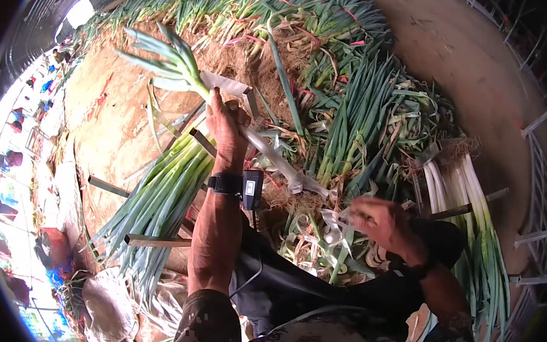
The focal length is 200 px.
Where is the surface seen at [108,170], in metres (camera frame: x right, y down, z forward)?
(-1.226, 0.015, 1.086)

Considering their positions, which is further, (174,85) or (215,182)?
(174,85)

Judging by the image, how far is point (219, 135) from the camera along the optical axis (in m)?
0.351

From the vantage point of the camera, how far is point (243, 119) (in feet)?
1.212

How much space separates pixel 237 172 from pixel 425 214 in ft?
2.383

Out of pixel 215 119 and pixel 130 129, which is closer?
pixel 215 119

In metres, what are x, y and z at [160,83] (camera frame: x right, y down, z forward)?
(-0.314, -0.236, 0.442)

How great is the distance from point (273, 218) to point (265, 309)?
48.8 centimetres

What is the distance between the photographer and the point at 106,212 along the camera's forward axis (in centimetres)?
96.8

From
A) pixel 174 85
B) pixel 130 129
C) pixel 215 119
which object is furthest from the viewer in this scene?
pixel 130 129

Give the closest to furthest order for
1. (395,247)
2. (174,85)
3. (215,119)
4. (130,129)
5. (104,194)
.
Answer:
(395,247) → (215,119) → (174,85) → (104,194) → (130,129)

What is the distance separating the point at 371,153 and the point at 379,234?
61.4cm

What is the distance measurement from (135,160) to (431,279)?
146.0cm

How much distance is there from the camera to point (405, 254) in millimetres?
260

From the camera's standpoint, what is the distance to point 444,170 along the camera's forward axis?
58.5 cm

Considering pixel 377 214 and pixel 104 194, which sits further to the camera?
pixel 104 194

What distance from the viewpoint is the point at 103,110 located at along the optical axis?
1.317 metres

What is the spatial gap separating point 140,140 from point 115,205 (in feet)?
1.561

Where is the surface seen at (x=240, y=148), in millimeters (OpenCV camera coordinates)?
(-63, -42, 366)

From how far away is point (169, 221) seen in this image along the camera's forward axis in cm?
58.5

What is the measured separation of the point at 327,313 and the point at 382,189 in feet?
1.989

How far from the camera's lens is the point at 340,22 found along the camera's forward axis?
2.684 feet

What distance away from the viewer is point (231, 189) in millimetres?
338
